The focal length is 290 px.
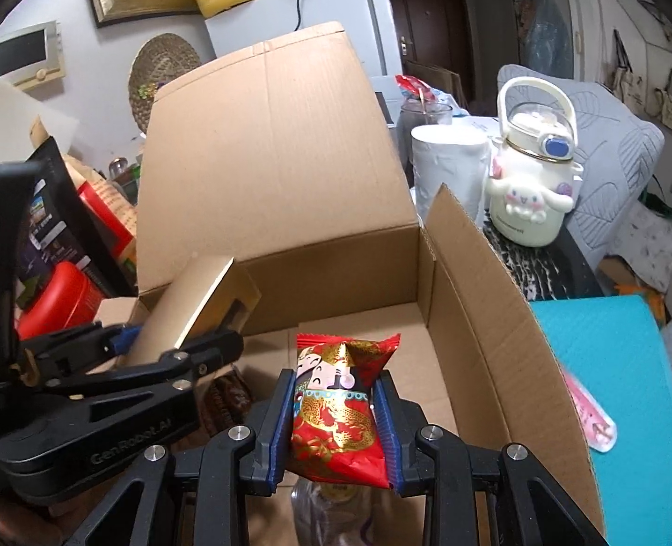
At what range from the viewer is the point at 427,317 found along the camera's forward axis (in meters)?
0.22

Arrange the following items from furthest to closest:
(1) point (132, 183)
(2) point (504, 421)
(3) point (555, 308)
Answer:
(1) point (132, 183) → (3) point (555, 308) → (2) point (504, 421)

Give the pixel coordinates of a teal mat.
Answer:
[623,394]

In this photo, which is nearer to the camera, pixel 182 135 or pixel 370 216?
pixel 370 216

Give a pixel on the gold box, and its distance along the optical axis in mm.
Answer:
(187,309), 136 mm

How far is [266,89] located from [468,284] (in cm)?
22.6

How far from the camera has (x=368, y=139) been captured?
19.6 cm

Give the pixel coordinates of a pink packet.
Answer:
(592, 417)

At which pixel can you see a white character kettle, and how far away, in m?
(531,188), 0.225 m

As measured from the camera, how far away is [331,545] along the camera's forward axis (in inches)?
3.89

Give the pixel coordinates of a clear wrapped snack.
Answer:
(337, 529)

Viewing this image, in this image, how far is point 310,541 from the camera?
10.3 centimetres

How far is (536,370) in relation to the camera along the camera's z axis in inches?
3.26

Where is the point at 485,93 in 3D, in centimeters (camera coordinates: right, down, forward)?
(165.4, -206.4, 247.7)

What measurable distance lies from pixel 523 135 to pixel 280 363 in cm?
31.1

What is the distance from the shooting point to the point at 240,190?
0.661 ft

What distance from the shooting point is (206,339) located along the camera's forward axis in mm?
131

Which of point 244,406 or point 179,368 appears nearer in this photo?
point 179,368

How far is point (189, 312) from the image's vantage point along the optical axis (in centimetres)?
13.4

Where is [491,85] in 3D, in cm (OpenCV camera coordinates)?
(164.4, -206.2, 228.4)

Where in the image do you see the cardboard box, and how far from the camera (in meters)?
(478, 309), 0.125 meters

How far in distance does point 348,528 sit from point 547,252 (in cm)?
34.1

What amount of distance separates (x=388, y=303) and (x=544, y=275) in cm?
18.6
